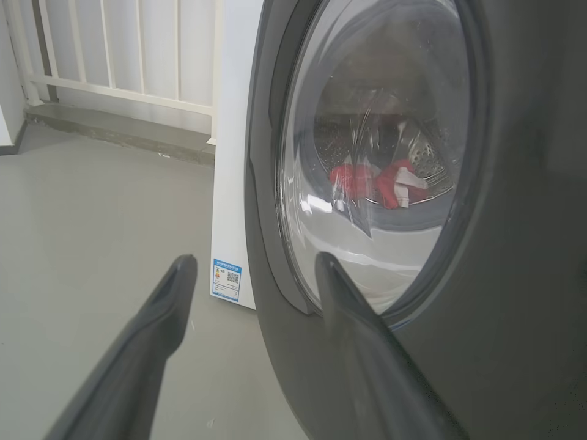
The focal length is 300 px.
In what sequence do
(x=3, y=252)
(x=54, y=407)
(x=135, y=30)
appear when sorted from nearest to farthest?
1. (x=54, y=407)
2. (x=3, y=252)
3. (x=135, y=30)

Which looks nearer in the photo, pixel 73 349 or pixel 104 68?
pixel 73 349

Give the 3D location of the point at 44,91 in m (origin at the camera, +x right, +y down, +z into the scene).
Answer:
(-1.212, -0.633, 1.271)

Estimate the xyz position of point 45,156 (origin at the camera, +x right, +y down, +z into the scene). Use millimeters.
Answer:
(-1112, -288, 1185)

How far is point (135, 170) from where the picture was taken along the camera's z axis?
116.9 centimetres

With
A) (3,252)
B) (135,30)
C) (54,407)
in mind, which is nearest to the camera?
(54,407)

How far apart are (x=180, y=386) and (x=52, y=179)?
3.306ft

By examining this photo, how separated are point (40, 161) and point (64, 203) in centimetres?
42.8

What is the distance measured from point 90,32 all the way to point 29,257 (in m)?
0.94

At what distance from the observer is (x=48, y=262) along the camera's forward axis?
0.71 m

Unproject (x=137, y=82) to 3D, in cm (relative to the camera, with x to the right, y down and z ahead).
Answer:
(-65.4, -58.3, 115.9)

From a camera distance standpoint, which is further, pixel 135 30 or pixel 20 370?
pixel 135 30

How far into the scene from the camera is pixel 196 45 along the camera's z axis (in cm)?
104.0

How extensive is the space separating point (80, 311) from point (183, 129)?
94.6 centimetres

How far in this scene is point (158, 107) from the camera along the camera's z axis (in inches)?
50.04

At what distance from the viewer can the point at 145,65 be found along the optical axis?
111.1 cm

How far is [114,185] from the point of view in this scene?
1.06m

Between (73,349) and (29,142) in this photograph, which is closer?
(73,349)

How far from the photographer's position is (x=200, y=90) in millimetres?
1137

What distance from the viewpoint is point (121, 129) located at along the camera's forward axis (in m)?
1.25

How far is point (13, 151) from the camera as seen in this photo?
3.748 ft

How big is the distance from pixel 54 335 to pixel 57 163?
93.5 centimetres

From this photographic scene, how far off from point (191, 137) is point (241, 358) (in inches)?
39.47
